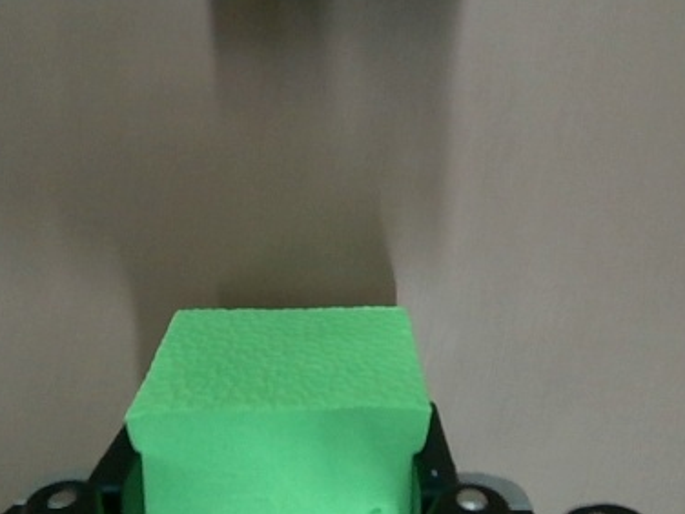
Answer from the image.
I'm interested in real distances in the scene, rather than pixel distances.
> How far is pixel <312, 434> away from pixel <15, 246>?
approx 4.2 in
> Pixel <450, 511> — depth?
It's 4.6 in away.
> Please report the distance between the lens and pixel <164, 70>.
7.0 in, roughly.
> Camera-wise, pixel <15, 246> or pixel <388, 500>, which is closer?
Pretty sure it's pixel <388, 500>.
> Which is the more distant of pixel <170, 296> and pixel <312, 434>?
pixel <170, 296>
> What's the distance from my viewpoint to pixel <20, 0>?
Approximately 6.7 in.
